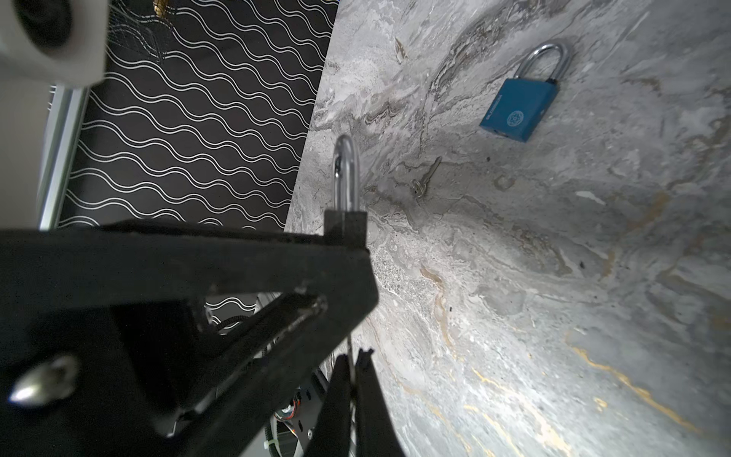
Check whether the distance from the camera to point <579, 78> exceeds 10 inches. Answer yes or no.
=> No.
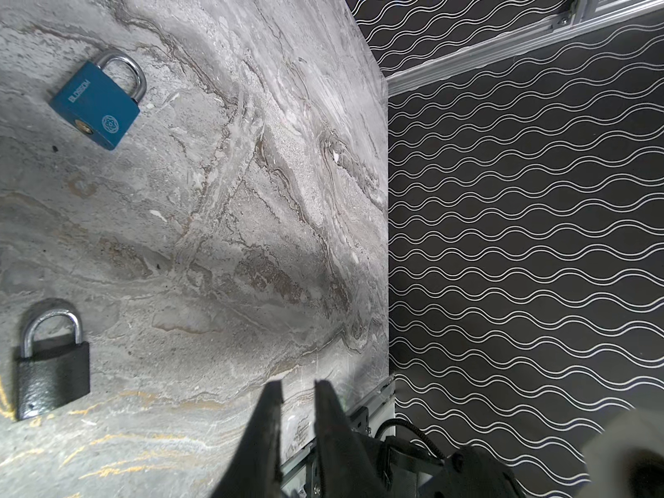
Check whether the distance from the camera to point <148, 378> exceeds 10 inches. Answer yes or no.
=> No.
